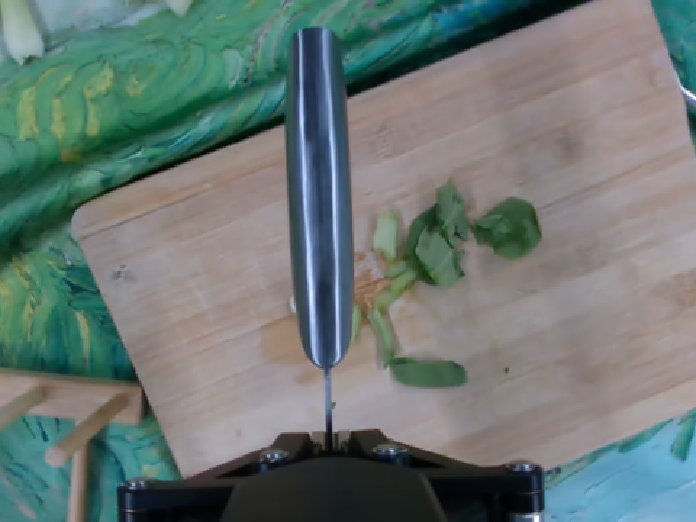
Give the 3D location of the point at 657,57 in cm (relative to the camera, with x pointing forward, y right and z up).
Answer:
(36.8, 17.1, 11.2)

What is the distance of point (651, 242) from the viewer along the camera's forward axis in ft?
1.229

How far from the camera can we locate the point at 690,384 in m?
0.385

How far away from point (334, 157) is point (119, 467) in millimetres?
292

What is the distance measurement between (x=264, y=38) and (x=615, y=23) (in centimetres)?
19.3

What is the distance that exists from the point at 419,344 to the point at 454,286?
0.125 feet

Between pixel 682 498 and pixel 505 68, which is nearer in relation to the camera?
pixel 505 68

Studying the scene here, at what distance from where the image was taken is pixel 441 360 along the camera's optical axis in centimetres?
37.0

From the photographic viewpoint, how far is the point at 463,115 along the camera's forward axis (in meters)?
0.362

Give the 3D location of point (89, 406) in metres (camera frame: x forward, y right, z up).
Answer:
(0.358, -0.143, -0.080)

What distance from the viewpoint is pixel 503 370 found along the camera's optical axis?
1.228ft

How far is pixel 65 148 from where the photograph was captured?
362 millimetres

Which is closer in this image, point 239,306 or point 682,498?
point 239,306

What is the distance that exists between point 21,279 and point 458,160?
0.832ft

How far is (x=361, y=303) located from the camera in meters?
0.363

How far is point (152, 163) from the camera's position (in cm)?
34.4

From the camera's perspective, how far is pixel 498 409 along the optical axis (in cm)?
37.7

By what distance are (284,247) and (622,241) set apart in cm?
19.0

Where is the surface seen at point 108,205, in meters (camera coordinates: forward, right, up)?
(0.351, -0.129, 0.030)

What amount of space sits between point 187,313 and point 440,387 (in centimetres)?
14.8
